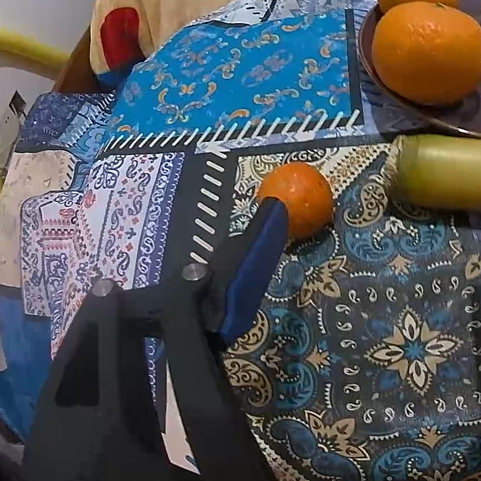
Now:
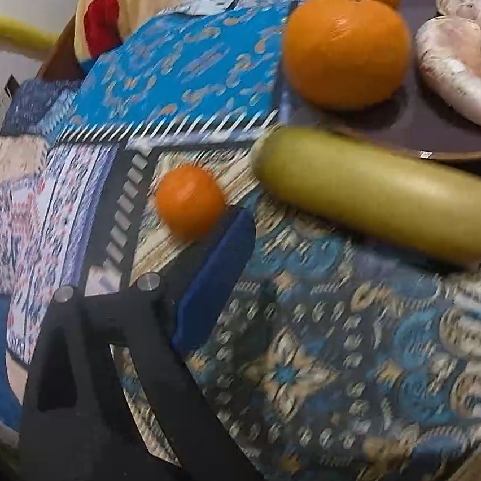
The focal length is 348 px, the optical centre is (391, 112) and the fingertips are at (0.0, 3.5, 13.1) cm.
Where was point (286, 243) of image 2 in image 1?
[396, 229]
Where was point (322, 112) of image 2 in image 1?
[414, 108]
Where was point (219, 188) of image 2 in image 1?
[327, 182]
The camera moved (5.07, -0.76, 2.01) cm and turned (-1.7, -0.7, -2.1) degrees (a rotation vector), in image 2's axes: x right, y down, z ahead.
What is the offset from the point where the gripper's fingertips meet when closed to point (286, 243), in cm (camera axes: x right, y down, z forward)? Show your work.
Match in image 1: (396, 229)
Lens distortion: too large to triangulate
Depth ≈ 14.7 cm
Right of the camera ≈ -4.9 cm
Down from the camera ≈ 6.1 cm
From the fingertips = (right, down, depth) − fingertips = (-4.9, 6.1, 14.7) − (0.0, 3.5, 13.1) = (-4.9, 2.6, 1.6) cm
Between the fingers? no
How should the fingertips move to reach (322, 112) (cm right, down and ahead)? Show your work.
Match in image 1: (414, 108)
Lens distortion: small
Without the rotation = (414, 108) rotated by (1.7, 0.7, 2.1) degrees = (419, 99)
Disparity in x = 419 − 322 = 97 px
Pixels from centre = 419 − 391 = 28 px
Depth = (focal length × move right − pixels from centre × move ahead) / disparity = (348 × 5.07 − 28 × 2.01) / 97 = (1764.36 − 56.28) / 97 = 1708.08 / 97 = 17.6 cm
Right of the camera = (x − centre x) × depth / focal length = (322 − 391) × 17.6 / 348 = -3.5 cm
Down from the camera = (y − centre y) × depth / focal length = (112 − 112) × 17.6 / 348 = 0.0 cm
From the fingertips = (right, down, depth) − fingertips = (-3.5, 0.0, 17.6) − (0.0, 3.5, 13.1) = (-3.5, -3.5, 4.5) cm
Between the fingers? no
